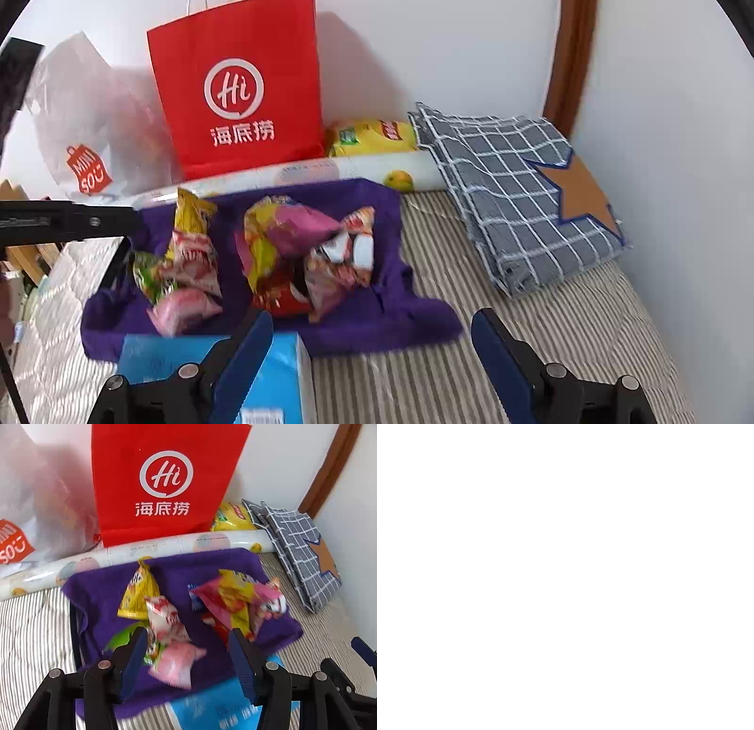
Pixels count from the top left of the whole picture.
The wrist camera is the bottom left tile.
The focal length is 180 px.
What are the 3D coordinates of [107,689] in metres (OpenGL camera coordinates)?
(-0.034, -0.047, -0.058)

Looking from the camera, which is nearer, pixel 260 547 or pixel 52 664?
pixel 52 664

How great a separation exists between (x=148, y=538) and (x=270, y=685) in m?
0.314

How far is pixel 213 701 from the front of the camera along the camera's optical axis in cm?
14.7

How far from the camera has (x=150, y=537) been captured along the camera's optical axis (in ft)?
1.071

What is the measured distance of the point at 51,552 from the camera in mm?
223

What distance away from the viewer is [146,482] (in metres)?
0.239

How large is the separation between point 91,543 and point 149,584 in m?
0.179

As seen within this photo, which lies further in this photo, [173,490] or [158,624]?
[173,490]

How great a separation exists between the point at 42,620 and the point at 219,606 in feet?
0.932

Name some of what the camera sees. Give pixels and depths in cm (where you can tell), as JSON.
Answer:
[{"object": "blue box", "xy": [213, 714], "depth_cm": 13.8}, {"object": "pink-and-yellow bag", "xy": [230, 597], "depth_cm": 22.3}, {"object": "purple cloth", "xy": [99, 597], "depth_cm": 25.2}, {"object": "yellow packet", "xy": [139, 595], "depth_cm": 22.8}, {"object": "red-and-white packet", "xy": [164, 617], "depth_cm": 21.2}, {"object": "white plastic bag", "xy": [13, 506]}]

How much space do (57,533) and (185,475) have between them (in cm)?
22.3

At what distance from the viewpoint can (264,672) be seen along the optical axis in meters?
0.067

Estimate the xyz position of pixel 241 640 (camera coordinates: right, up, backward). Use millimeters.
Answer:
(31, -37, -95)

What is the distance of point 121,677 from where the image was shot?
65mm

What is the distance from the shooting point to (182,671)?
0.616 ft

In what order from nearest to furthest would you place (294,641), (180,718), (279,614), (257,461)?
1. (180,718)
2. (279,614)
3. (294,641)
4. (257,461)

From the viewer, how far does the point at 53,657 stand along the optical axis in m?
0.180
